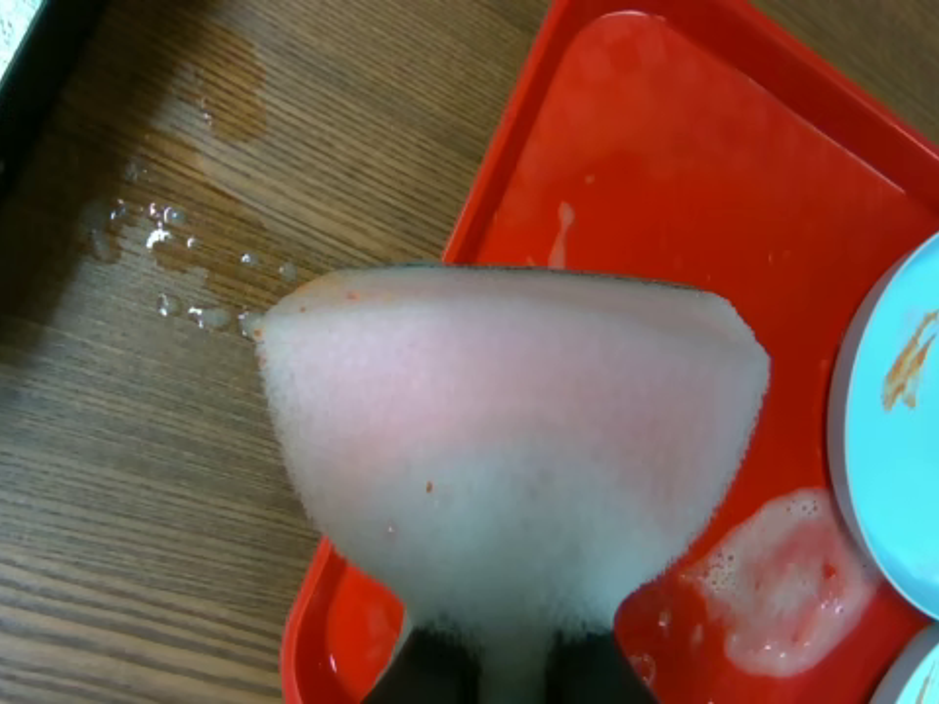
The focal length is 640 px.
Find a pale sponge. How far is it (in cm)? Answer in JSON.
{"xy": [513, 407], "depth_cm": 7.6}
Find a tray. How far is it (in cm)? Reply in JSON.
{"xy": [697, 165], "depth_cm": 24.7}
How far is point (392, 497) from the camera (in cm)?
7.7
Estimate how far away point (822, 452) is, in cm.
27.4
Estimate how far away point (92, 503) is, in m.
0.186
